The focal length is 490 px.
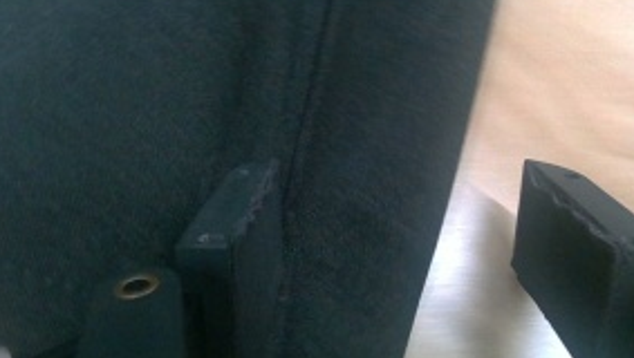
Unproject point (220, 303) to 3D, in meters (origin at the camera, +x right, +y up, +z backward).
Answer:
(-0.013, -0.018, -0.071)

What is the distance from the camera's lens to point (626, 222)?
0.233 ft

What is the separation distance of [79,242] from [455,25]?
0.103m

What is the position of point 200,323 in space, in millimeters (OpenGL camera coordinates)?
(-16, -21, -72)

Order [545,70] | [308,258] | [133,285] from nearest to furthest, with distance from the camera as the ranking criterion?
[133,285] < [308,258] < [545,70]

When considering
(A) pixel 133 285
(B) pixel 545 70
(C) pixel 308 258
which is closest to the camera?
(A) pixel 133 285

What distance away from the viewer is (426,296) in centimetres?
9.6

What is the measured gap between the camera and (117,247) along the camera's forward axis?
0.100 m

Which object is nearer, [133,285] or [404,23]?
[133,285]

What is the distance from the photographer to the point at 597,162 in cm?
12.8

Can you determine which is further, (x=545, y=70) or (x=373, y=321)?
(x=545, y=70)

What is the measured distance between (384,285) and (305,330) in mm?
17

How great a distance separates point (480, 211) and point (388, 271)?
0.027 meters

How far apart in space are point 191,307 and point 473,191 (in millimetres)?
66

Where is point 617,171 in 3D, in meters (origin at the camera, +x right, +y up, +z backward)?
(0.082, 0.002, -0.127)

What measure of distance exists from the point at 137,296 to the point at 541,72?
123 mm

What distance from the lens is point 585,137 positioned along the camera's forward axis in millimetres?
131

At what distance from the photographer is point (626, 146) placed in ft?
0.422

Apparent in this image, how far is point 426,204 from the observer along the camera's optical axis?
102 millimetres

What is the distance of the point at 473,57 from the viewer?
123 mm

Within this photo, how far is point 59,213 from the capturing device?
10.2 cm

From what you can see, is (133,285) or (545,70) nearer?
(133,285)

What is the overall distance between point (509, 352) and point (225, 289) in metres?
0.077
